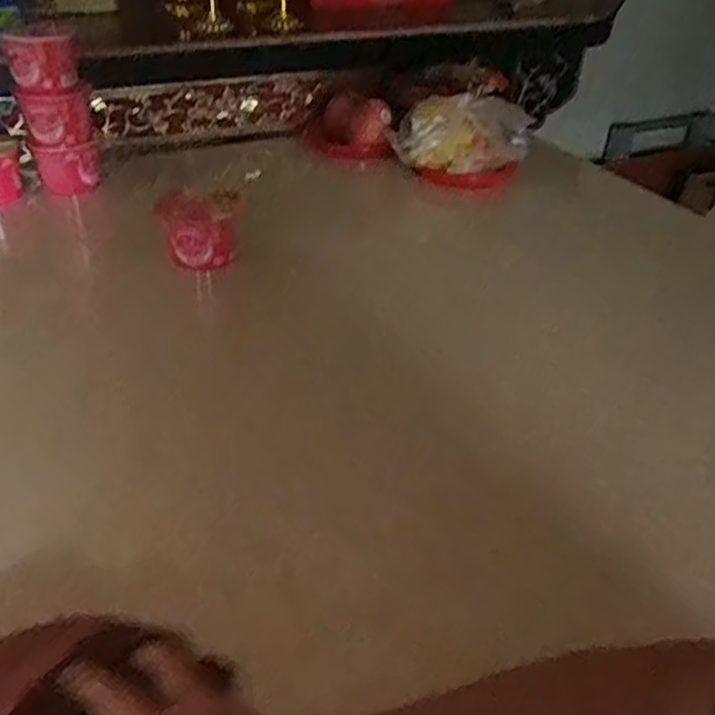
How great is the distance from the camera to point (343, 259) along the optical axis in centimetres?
128.2

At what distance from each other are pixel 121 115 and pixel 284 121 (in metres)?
0.250

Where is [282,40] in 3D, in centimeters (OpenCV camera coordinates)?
(-12.2, -51.6, 115.4)

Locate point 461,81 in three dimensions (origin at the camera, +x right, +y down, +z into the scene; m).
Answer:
(0.161, -0.428, 1.100)

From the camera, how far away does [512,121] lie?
3.165 ft

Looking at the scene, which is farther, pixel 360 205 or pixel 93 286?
pixel 360 205

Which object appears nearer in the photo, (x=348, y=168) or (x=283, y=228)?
(x=348, y=168)

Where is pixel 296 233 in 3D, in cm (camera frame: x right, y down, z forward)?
(-10.9, -22.3, 127.6)

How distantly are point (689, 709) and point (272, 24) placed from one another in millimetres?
1131

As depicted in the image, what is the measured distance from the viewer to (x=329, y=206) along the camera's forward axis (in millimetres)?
1215

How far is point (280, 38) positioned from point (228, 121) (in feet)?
0.562

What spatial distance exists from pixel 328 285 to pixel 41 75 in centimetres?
62.1

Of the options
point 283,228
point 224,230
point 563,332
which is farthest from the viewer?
point 283,228

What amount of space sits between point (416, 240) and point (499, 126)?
251 millimetres

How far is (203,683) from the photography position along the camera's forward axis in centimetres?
38.8

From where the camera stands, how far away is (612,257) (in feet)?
2.921

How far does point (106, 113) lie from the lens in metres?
1.039

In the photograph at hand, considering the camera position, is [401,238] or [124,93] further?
[401,238]

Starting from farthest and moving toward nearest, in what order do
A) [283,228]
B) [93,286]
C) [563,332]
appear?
[283,228] > [563,332] > [93,286]

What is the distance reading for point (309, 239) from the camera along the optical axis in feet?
4.194

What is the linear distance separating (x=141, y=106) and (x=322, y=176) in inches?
11.83

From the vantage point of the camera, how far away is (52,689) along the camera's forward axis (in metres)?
0.392

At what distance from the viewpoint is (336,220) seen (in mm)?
1227
